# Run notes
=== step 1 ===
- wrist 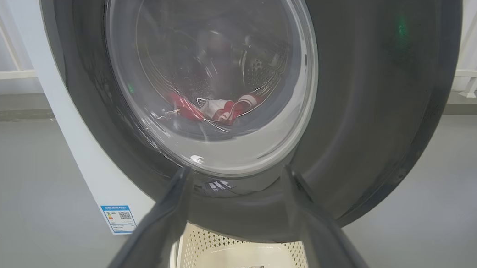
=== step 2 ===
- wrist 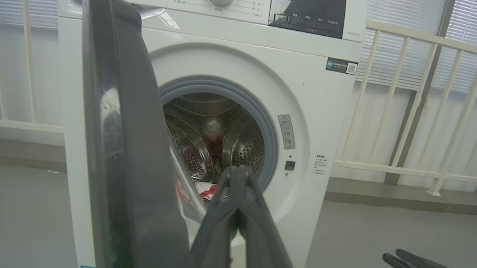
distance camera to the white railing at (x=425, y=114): 122 centimetres
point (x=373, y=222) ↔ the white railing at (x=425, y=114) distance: 67 centimetres
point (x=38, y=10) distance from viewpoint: 95 centimetres
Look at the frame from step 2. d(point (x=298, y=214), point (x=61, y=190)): 107 centimetres
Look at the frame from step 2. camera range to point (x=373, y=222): 109 centimetres
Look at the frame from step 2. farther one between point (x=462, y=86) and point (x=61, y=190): point (x=462, y=86)
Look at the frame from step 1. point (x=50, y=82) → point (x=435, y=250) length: 90 centimetres
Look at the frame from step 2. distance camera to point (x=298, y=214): 51 centimetres
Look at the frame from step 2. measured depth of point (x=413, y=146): 129 centimetres
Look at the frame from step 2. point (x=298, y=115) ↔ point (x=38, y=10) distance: 123 centimetres
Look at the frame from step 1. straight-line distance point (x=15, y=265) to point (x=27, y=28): 58 centimetres
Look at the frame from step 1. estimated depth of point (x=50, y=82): 35 centimetres
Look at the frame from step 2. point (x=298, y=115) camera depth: 46 centimetres
